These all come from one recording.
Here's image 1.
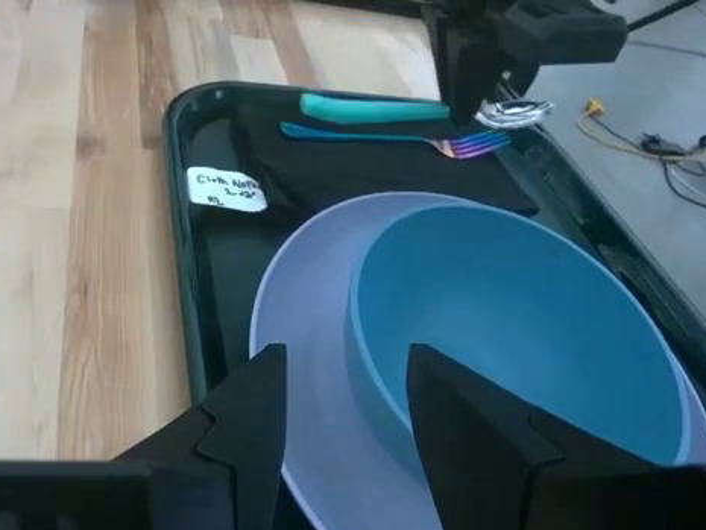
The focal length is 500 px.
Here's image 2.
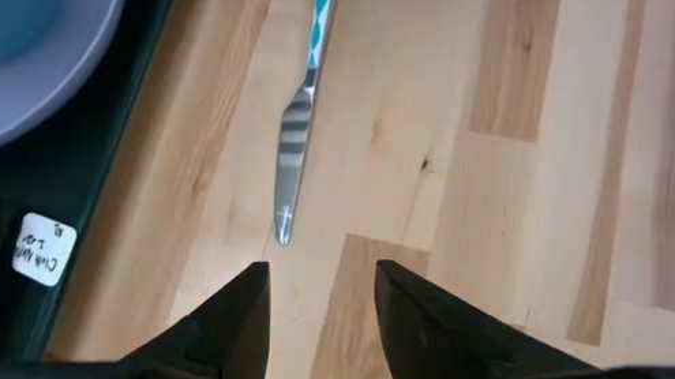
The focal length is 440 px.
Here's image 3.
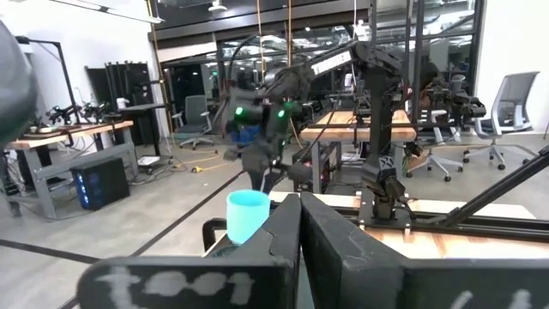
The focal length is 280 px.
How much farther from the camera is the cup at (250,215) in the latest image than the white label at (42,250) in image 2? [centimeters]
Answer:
25
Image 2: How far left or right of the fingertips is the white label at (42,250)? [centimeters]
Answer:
left by 16
